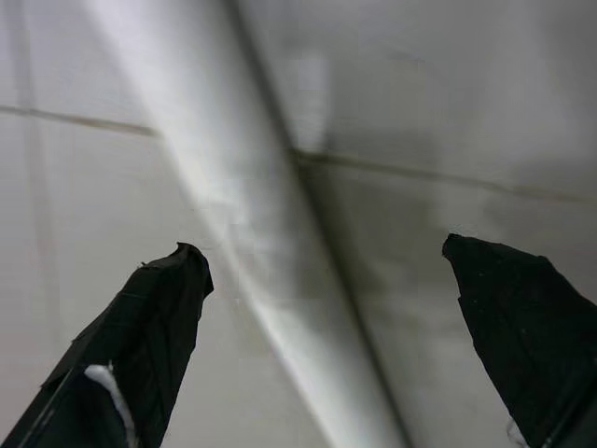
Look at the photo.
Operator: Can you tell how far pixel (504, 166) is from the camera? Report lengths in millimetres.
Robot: Around 147 millimetres
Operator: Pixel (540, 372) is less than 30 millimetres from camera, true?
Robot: No
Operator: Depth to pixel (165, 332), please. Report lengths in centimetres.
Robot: Around 7.4 centimetres
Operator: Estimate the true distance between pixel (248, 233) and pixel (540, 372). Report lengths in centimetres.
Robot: Around 10.9 centimetres
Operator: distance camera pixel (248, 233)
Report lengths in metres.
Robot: Around 0.153 metres
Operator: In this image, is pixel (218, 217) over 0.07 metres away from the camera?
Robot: Yes
